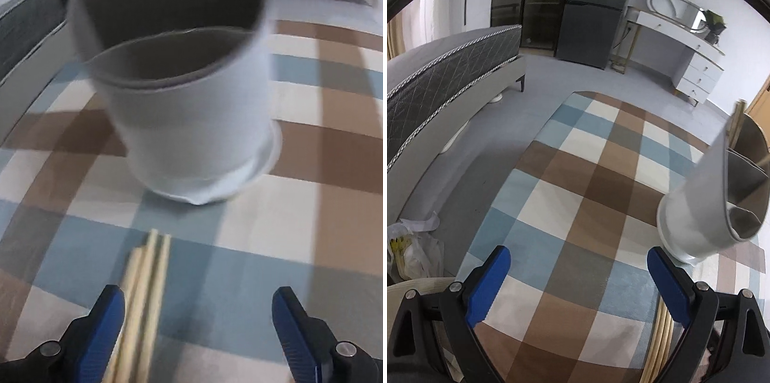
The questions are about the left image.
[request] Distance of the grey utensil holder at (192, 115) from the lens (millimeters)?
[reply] It's roughly 134mm from the lens.
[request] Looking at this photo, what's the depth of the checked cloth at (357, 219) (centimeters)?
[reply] Roughly 17.5cm.
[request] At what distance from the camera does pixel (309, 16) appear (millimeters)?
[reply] Roughly 1158mm from the viewpoint.
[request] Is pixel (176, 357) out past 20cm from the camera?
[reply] Nope.
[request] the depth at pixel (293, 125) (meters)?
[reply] Roughly 0.234m from the viewpoint.
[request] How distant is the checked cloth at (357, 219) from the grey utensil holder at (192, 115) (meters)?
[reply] About 0.131m apart.
